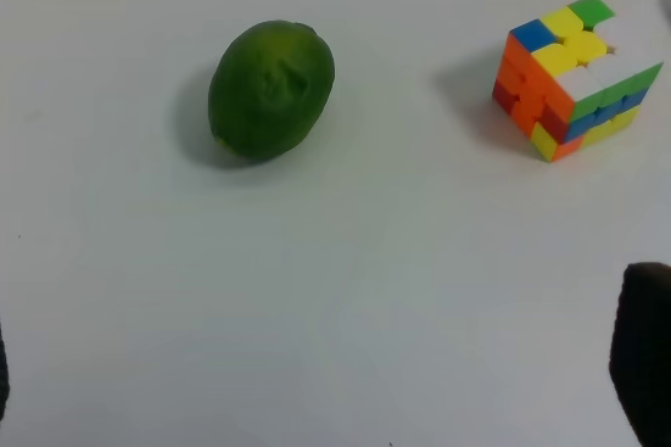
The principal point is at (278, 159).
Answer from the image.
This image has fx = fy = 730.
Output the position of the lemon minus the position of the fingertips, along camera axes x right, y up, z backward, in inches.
(-0.3, 2.4, -7.8)

